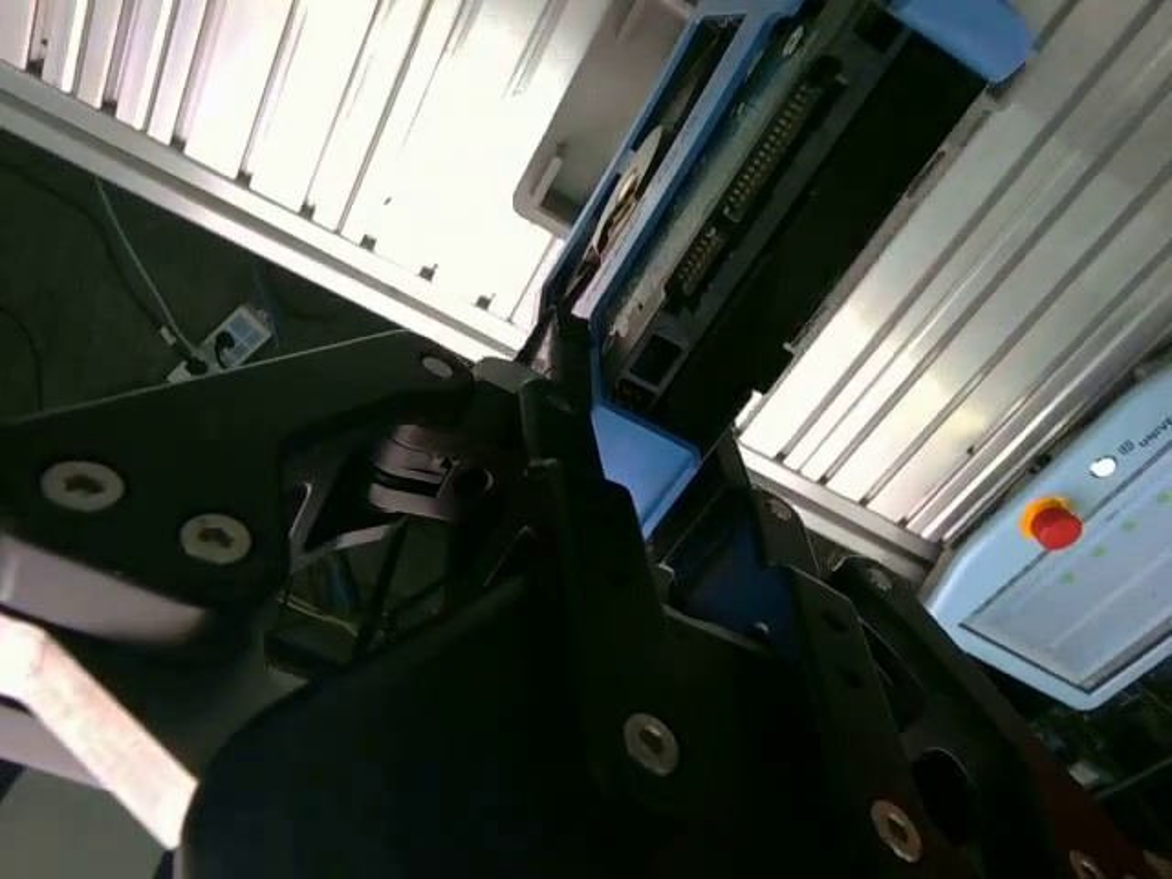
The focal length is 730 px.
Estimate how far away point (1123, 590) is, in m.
0.550
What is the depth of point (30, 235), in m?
1.264
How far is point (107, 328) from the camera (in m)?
1.344
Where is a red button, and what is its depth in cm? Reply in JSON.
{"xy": [1055, 526], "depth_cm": 48.8}
